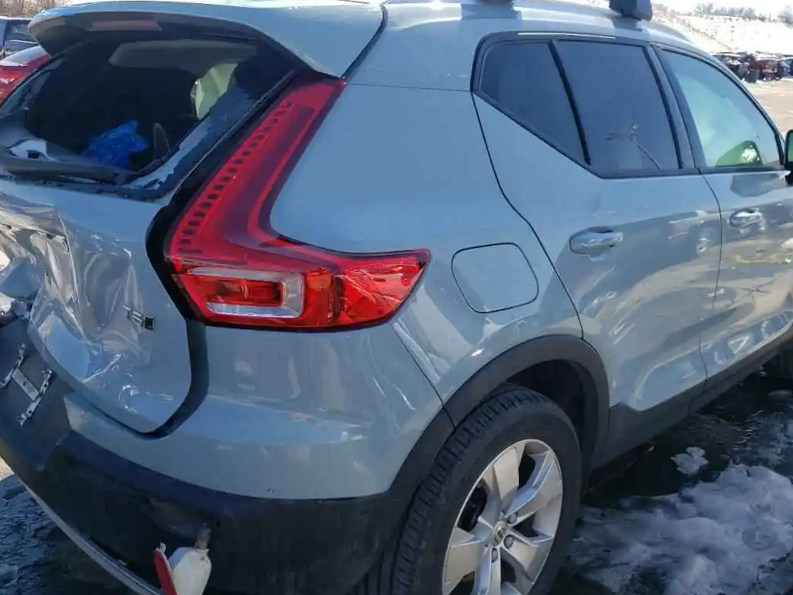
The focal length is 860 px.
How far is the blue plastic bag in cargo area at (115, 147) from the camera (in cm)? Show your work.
Edges: (82, 152), (139, 127)
True span: about 19.6 cm
Apparent span = sqrt((139 - 82)^2 + (152 - 127)^2) = 62 px
Distance = focal length * true span / apparent span = 860 * 19.6 / 62 = 271.9 cm
